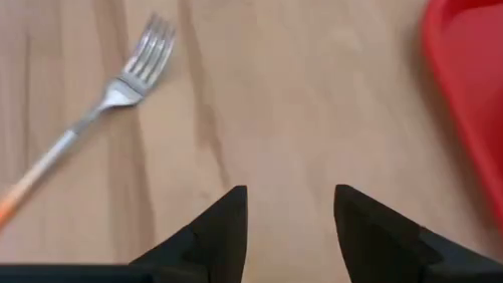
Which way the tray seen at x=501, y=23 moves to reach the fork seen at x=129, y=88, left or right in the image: left.
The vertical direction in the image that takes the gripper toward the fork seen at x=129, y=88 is up.
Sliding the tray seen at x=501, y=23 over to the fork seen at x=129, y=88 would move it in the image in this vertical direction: down.
